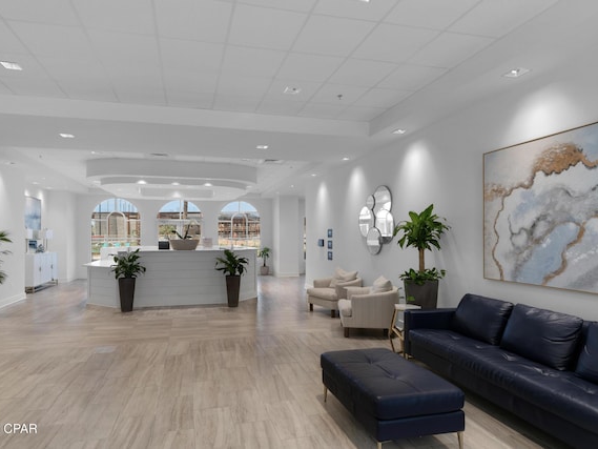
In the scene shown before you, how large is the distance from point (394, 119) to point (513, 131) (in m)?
1.59

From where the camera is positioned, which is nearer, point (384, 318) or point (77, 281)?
point (384, 318)

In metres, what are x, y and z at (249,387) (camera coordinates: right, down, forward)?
(-0.49, 1.63, 4.17)

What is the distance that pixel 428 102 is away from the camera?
15.8 feet

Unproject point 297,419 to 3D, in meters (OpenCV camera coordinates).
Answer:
(-0.01, 1.61, 3.46)

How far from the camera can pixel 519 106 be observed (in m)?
4.21

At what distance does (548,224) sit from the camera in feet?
12.5

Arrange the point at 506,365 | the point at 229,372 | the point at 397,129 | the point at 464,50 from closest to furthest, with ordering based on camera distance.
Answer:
the point at 506,365, the point at 464,50, the point at 229,372, the point at 397,129

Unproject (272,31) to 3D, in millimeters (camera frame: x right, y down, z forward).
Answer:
(-223, -1637, 3531)

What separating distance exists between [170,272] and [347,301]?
13.8ft

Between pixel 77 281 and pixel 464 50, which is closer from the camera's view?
pixel 464 50

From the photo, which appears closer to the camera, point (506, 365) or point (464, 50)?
point (506, 365)

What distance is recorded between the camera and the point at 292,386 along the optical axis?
4203 millimetres

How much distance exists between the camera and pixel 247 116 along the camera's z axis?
5697 mm

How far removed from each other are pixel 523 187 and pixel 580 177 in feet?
1.98

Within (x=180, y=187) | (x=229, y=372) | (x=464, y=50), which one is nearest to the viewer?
(x=464, y=50)

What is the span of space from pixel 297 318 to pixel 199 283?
266 centimetres

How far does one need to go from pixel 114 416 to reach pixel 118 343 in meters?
2.54

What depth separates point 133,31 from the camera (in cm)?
349

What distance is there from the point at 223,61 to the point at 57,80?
1.92 meters

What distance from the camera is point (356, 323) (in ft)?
20.2

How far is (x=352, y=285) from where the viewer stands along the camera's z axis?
7.63 meters

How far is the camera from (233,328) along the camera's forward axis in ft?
22.2
